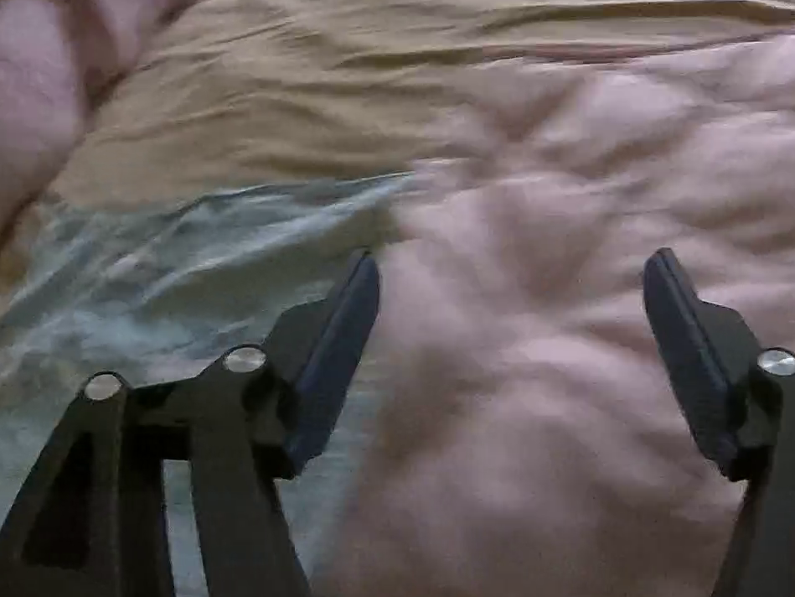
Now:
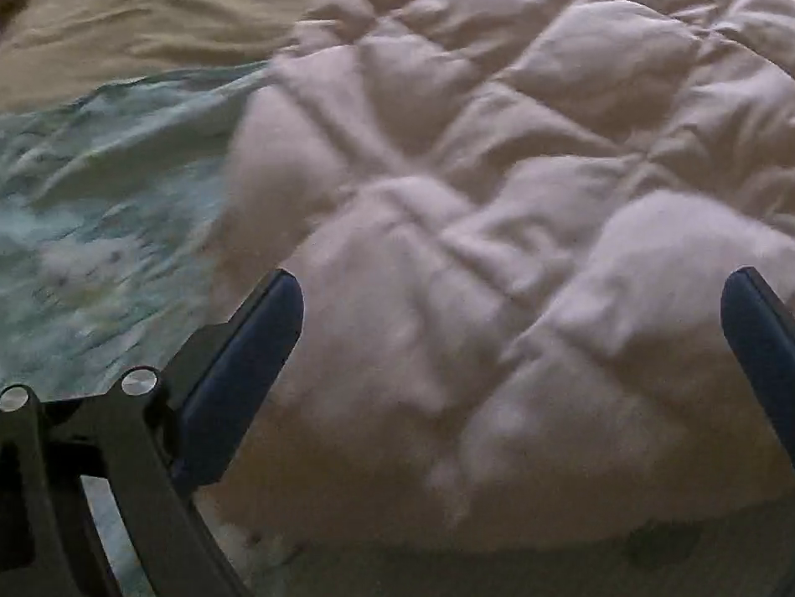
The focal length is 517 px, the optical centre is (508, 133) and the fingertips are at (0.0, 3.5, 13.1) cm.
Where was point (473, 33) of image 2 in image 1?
[618, 163]
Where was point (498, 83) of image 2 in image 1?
[651, 216]
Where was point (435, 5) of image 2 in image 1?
[575, 135]
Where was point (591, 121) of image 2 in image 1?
[750, 251]
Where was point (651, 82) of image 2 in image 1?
out of view
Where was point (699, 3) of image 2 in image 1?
out of view
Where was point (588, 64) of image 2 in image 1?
[743, 188]
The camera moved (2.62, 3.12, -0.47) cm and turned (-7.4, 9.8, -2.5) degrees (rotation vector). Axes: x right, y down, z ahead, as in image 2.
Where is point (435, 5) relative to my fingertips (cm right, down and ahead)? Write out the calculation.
Same point in image 1: (575, 135)
Lens distortion: small
Corrected for the turn = (575, 135) rotated by (7.4, -9.8, 2.5) degrees = (488, 69)
Parallax in y = 69 - 5 = 64 px
Pixels from centre = 69 - 133 = -64 px
Depth = (focal length * move down - pixels from centre * move ahead) / parallax = (517 * 3.12 - (-64) * (-0.47)) / 64 = (1613.04 - 30.08) / 64 = 1582.96 / 64 = 24.7 cm
Right of the camera: about -3.6 cm
Down from the camera: about -6.3 cm
Offset = (right, down, depth) - fingertips = (-3.6, -6.3, 24.7) - (0.0, 3.5, 13.1) = (-3.6, -9.8, 11.6) cm
Is that point where the fingertips would close? no
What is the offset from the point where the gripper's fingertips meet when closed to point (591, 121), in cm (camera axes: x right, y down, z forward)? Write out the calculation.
Same point in image 1: (750, 251)
Lens distortion: too large to triangulate
Depth: about 18.8 cm
Right of the camera = (x - centre x) * depth / focal length = (591 - 508) * 18.8 / 517 = 3.0 cm
Down from the camera = (y - centre y) * depth / focal length = (121 - 133) * 18.8 / 517 = -0.4 cm
Offset = (right, down, depth) - fingertips = (3.0, -0.4, 18.8) - (0.0, 3.5, 13.1) = (3.0, -3.9, 5.7) cm
Is that point where the fingertips would close? no
